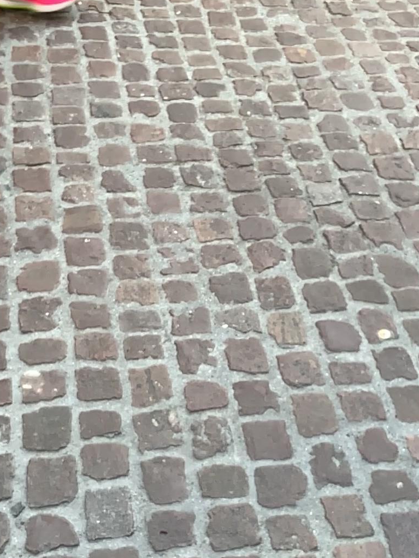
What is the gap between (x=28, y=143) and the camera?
7.78ft

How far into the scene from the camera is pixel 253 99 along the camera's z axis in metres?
2.63

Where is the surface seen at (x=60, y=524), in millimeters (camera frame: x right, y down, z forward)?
(-265, 438, 1541)

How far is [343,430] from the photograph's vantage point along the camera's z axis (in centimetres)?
173

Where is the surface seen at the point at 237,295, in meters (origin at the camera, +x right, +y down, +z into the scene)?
(0.06, 0.04, 2.01)

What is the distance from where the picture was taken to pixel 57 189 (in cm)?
224

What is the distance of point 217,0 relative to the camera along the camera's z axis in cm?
312

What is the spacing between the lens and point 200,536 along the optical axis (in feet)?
5.04

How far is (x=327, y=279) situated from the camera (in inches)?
81.4

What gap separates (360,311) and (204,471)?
1.89 ft

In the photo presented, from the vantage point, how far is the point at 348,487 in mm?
1631

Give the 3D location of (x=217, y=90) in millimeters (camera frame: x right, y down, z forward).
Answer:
(23, -559, 2654)

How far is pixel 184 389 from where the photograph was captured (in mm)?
1788
